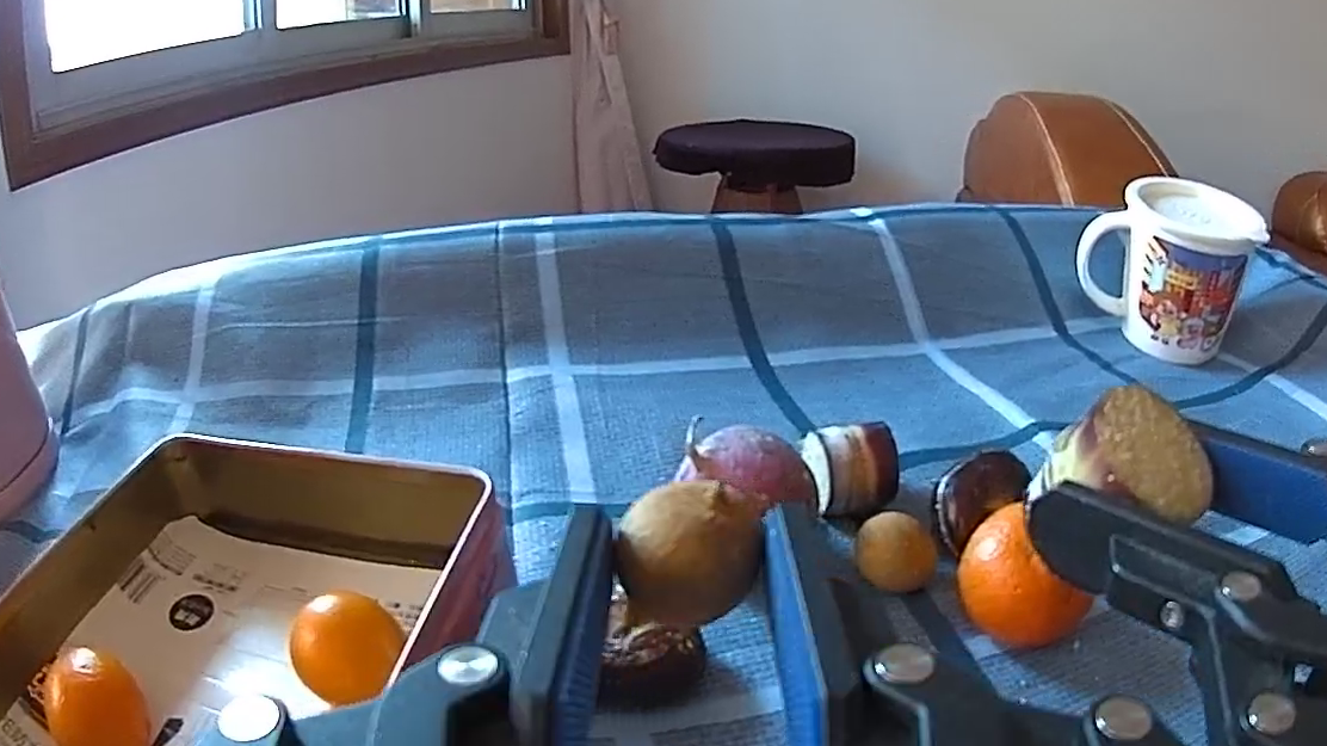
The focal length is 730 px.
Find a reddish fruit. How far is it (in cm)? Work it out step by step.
Location: (750, 464)
Endpoints: (688, 444), (814, 483)
Size in the image = √((814 − 688)² + (483 − 444)²) = 132 px
Actual size ≈ 4.4 cm
Depth = focal length × actual size ÷ size in the image = 730 × 4.4 ÷ 132 = 24.3 cm
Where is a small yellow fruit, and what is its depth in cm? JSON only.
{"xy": [895, 549], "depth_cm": 23.2}
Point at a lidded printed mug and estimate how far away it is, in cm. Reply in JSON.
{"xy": [1179, 284], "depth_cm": 36.6}
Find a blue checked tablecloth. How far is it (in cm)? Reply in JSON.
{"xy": [708, 313], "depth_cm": 40.7}
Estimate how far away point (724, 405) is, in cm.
34.8
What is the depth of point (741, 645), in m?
0.22
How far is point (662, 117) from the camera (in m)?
2.56
